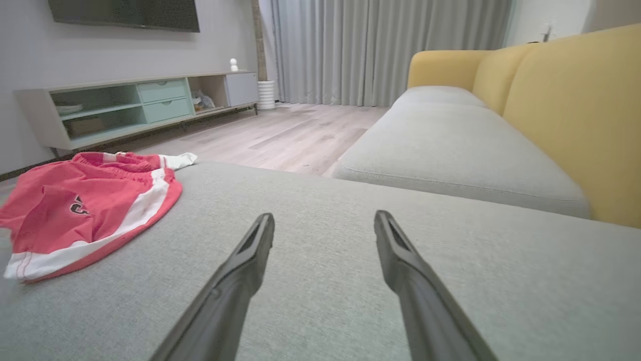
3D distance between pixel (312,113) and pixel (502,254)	3.126 m.
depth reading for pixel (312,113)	3.138 m.
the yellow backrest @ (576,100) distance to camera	0.634 m.
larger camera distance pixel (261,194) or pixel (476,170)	Pixel (476,170).
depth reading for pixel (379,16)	3.053 m.
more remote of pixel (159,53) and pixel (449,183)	Pixel (159,53).
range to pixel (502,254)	0.254 m.
